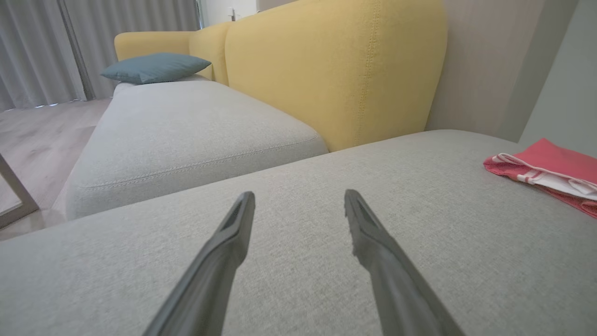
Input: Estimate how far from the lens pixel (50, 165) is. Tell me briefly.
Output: 45.6 inches.
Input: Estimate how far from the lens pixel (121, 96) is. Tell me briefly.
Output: 37.2 inches.
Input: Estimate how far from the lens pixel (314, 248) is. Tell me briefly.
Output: 7.5 inches.
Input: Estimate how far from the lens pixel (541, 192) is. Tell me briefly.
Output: 10.7 inches.
